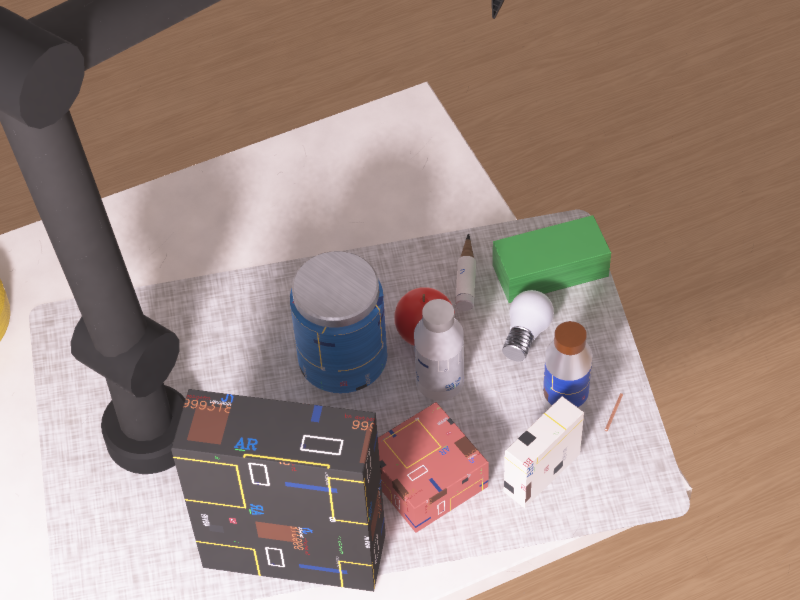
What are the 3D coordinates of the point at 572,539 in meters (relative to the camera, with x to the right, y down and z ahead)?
(0.161, 0.223, 1.608)

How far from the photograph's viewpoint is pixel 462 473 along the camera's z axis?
1.597 meters

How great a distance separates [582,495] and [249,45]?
56.27 inches

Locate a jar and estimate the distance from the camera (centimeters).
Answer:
(339, 322), 161.3 centimeters

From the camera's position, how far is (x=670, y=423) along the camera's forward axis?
7.852ft

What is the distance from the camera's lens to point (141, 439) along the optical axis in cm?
164.2

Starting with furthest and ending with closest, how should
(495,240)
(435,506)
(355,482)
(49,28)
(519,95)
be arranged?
(519,95) → (495,240) → (435,506) → (355,482) → (49,28)

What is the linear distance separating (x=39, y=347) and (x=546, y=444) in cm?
53.8

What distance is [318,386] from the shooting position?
1.705 meters

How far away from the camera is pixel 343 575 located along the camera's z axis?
1563 millimetres

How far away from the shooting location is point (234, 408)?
1451 mm

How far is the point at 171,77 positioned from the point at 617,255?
79.8cm

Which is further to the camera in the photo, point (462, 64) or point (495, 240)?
point (462, 64)

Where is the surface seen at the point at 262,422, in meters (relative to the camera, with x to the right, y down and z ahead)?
(-0.115, 0.102, 1.442)

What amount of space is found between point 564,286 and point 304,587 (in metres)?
0.424

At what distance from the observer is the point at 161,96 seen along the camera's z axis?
2794 mm

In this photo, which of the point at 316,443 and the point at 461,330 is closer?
the point at 316,443

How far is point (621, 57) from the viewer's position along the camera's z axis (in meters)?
2.812
